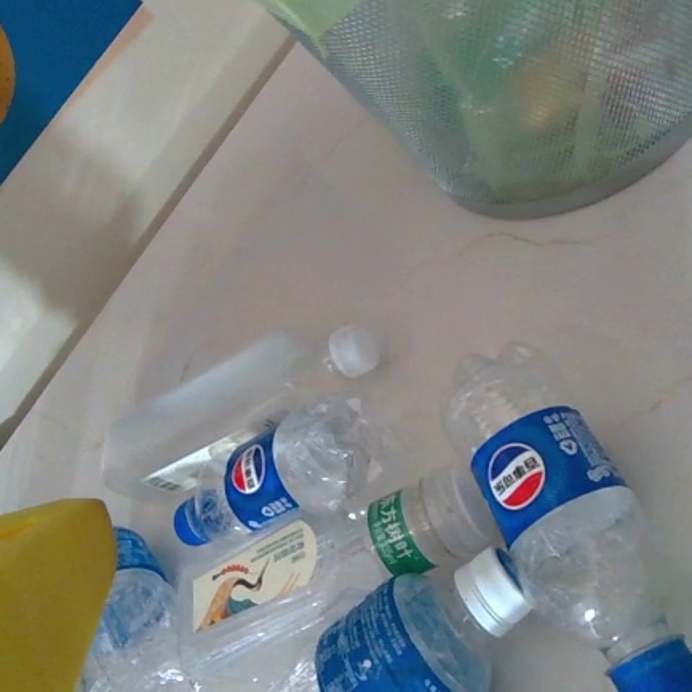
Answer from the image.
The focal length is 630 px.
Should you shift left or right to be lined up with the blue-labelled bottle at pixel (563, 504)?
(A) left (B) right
B
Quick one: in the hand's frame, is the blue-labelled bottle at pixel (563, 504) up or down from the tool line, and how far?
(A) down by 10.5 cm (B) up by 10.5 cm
A
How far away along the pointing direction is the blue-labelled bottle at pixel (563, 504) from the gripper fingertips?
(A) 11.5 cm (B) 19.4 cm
A
